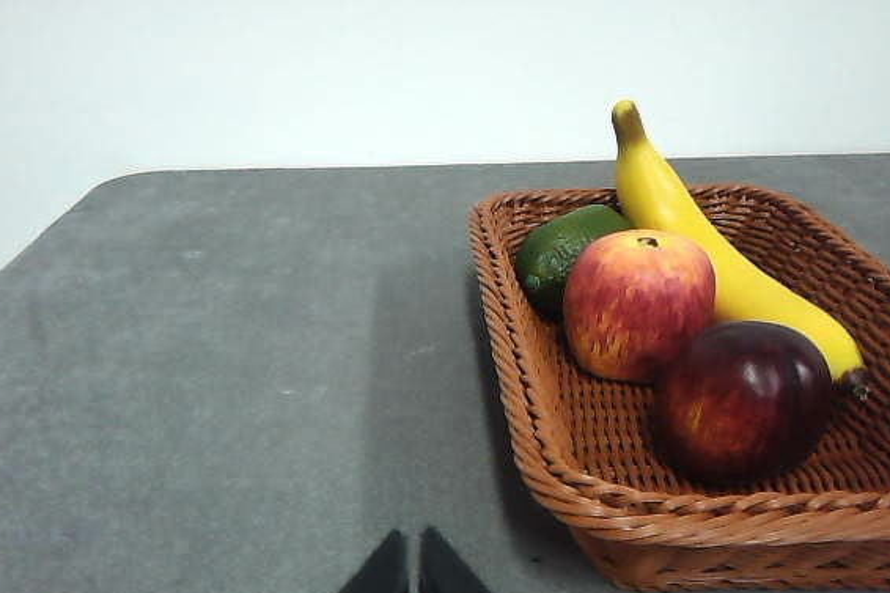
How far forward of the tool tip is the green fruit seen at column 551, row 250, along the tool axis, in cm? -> Along the tool axis, the green fruit seen at column 551, row 250 sits beyond the tool tip by 28.1 centimeters.
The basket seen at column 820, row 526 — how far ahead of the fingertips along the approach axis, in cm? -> Along the gripper's pointing direction, the basket seen at column 820, row 526 lies ahead of the fingertips by 7.1 centimeters.
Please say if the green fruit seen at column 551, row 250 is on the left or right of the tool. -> With the gripper as reference, the green fruit seen at column 551, row 250 sits to the right.
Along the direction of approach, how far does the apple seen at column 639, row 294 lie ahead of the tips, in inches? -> Only counting the approach direction, the apple seen at column 639, row 294 is forward of the fingertip plane by 8.1 inches.
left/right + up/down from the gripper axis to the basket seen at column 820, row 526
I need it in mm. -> The sideways and vertical offset from the gripper's axis to the basket seen at column 820, row 526 is 114 millimeters to the right and 39 millimeters down.
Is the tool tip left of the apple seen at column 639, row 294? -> yep
